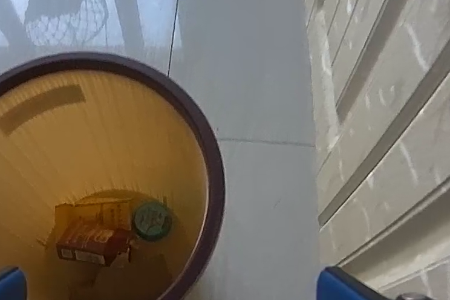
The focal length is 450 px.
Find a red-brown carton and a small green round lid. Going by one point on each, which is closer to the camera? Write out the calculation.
Red-brown carton: pixel (93, 245), depth ≈ 49.6 cm
Small green round lid: pixel (152, 219), depth ≈ 56.5 cm
Comparison: 49.6 < 56.5
Answer: red-brown carton
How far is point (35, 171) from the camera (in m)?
0.473
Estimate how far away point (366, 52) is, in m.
0.352
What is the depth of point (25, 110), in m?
0.405
